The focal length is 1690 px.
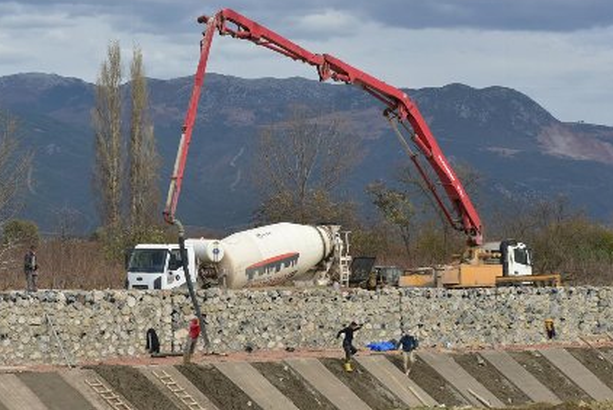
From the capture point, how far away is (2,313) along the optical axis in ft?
163

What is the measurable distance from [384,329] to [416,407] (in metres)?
9.17

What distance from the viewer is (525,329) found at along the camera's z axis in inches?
2604

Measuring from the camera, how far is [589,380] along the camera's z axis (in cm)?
6136

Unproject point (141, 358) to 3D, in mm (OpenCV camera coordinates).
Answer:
(-5147, 4782, 52638)

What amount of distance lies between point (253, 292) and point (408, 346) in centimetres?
575

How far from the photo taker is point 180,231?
5121 cm

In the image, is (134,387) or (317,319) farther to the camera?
(317,319)

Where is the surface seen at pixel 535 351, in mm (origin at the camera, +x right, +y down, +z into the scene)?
(8589, 5479, 63331)

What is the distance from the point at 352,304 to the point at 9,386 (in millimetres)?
17846

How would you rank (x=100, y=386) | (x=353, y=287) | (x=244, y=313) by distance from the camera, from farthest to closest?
(x=353, y=287)
(x=244, y=313)
(x=100, y=386)

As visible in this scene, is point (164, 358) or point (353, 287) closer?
point (164, 358)

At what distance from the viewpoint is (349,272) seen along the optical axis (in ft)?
224

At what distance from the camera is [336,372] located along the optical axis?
54.3 meters

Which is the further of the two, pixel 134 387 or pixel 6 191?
pixel 6 191

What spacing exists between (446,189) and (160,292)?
755 inches

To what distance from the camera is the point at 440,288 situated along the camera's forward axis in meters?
64.2

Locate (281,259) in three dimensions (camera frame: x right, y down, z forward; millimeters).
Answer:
(-975, 2088, 64777)

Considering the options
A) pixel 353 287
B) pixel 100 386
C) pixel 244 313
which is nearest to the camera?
pixel 100 386

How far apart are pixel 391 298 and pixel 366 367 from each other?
244 inches

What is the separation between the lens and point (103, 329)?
52.5m

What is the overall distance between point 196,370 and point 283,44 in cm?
1605

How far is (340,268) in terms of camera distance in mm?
67580
